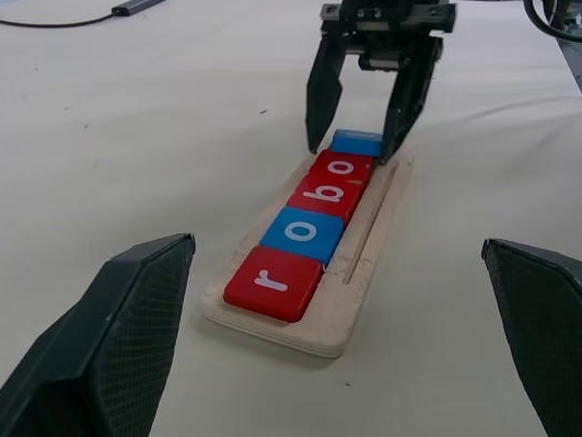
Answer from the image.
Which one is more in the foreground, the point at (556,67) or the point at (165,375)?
point at (165,375)
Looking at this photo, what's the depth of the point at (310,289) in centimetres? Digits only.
16.2
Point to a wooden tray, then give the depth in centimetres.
(368,246), 18.3 cm
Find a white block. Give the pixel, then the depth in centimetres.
Not visible
